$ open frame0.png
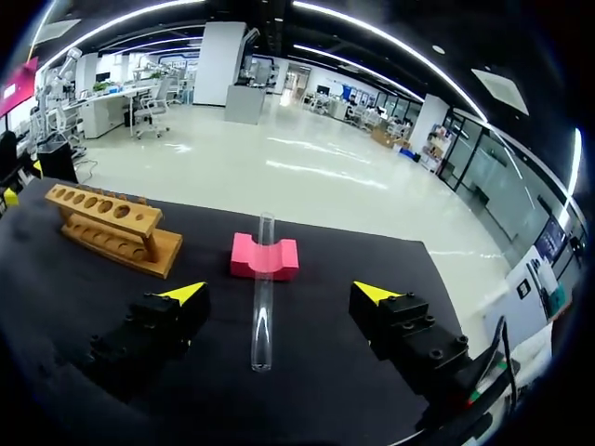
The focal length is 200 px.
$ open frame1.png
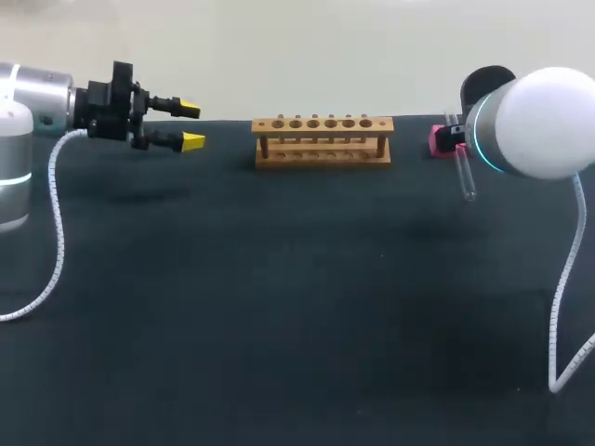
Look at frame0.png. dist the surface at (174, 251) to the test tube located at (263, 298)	0.128 m
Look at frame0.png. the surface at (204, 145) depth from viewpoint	2.362 m
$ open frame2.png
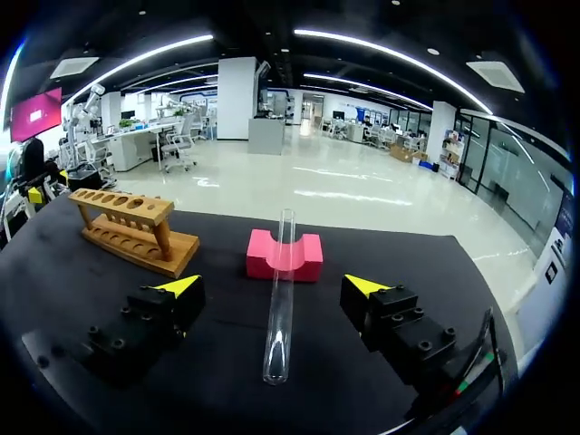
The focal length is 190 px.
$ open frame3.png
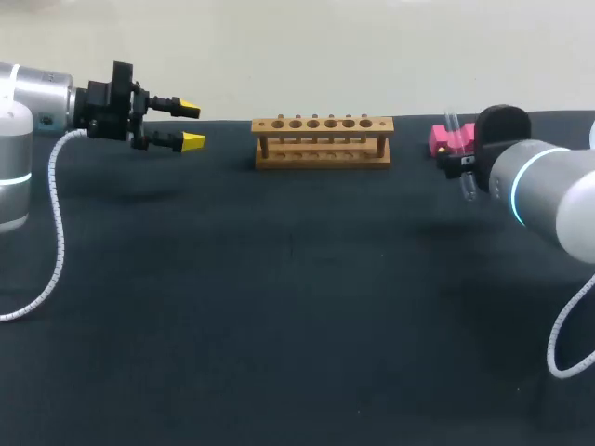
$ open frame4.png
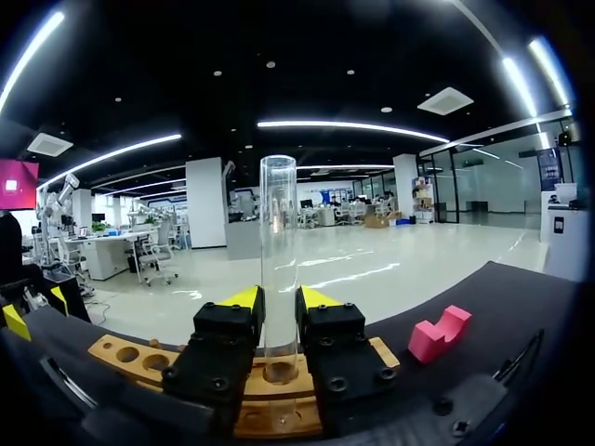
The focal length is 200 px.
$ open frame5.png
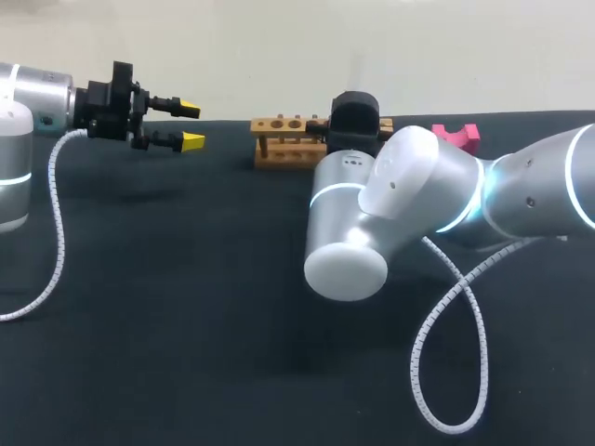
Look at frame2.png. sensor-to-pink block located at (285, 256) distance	0.209 m
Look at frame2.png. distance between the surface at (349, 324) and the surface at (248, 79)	5.139 m
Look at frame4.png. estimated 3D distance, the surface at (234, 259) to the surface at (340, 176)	3.686 m
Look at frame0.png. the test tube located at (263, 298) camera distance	0.220 m
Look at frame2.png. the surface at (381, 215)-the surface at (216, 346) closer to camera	the surface at (216, 346)
